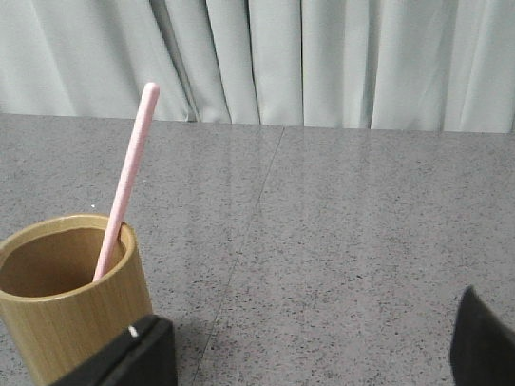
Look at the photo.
**Need the left-right offset of the pale pink chopstick seen at (x=150, y=89) wrt the fingertips. Use cm.**
9.0 left

**Along the gripper's forward direction, how far do the fingertips have left to the tan bamboo holder seen at (x=62, y=316) (cm)? Leave out the unit.**
11.9

**What's the horizontal offset of the tan bamboo holder seen at (x=62, y=316) from the tool tip in this view (cm)?**
13.1 left

**Quick check: fingertips to the pale pink chopstick seen at (x=150, y=89), along the approach axis, how far (cm)? Leave out the unit.**
17.8

